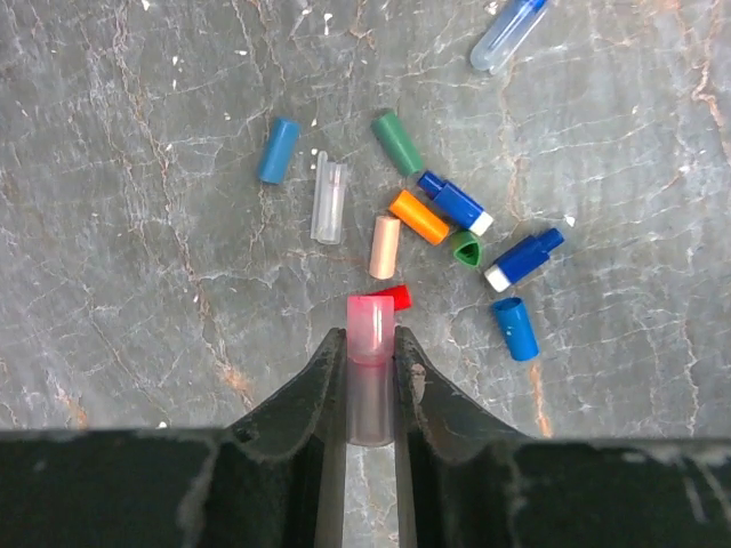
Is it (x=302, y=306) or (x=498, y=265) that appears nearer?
(x=498, y=265)

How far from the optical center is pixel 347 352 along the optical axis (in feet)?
0.414

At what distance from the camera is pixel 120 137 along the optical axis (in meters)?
0.246

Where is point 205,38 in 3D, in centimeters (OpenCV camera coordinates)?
(-7.5, -11.0, 23.1)

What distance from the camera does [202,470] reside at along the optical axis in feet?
0.109

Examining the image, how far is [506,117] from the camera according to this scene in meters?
0.233

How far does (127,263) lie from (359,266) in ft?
0.406

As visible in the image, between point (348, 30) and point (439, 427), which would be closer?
point (439, 427)

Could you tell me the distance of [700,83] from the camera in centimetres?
22.4

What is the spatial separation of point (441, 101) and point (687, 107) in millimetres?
116

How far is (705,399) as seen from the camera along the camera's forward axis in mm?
269

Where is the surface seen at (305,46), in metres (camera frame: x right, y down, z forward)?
(-0.028, -0.106, 0.229)

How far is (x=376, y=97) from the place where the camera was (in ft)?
0.768

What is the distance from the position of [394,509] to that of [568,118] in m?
0.243

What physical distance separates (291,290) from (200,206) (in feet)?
0.208

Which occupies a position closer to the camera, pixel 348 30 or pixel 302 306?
pixel 348 30

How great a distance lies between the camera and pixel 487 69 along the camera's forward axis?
0.222 metres
